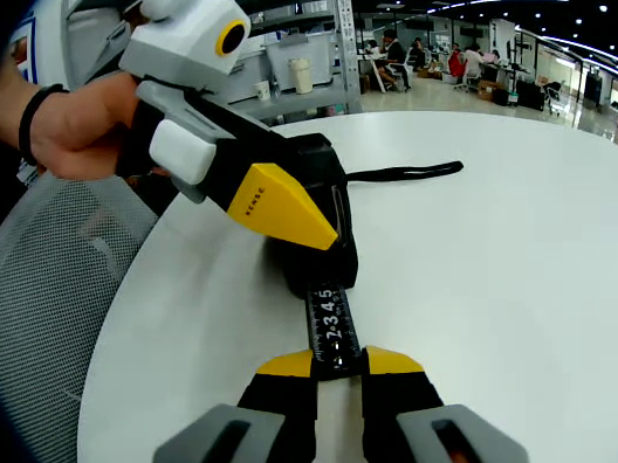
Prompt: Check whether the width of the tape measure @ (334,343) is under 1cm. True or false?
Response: false

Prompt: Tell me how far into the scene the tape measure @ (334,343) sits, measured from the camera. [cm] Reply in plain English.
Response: That's 11.4cm.

